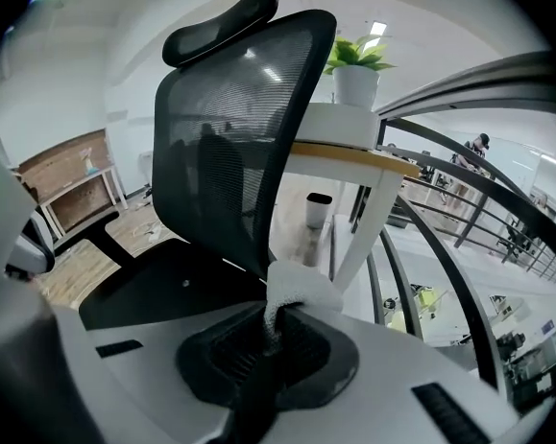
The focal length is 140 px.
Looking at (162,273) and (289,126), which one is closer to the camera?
(289,126)

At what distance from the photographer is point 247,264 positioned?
0.29 m

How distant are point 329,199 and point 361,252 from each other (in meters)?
0.94

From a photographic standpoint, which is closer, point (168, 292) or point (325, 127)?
point (325, 127)

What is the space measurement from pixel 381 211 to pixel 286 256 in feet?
2.75

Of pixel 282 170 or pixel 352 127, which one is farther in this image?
pixel 352 127

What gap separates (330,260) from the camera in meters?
1.00

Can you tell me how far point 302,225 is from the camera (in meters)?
1.38

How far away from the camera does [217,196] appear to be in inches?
10.35

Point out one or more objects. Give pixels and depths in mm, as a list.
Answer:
- cloth (301, 292): 95 mm

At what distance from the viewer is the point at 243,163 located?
0.715 ft

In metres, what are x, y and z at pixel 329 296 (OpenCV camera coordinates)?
(0.039, 0.056, 0.098)

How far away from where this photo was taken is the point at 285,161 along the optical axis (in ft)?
0.62

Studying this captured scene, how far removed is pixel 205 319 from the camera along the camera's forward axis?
0.211 feet

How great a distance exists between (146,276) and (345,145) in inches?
24.36

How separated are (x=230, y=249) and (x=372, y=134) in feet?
1.28

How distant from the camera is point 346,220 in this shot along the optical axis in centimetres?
132.0

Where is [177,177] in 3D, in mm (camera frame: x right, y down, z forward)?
(-248, -112, 309)
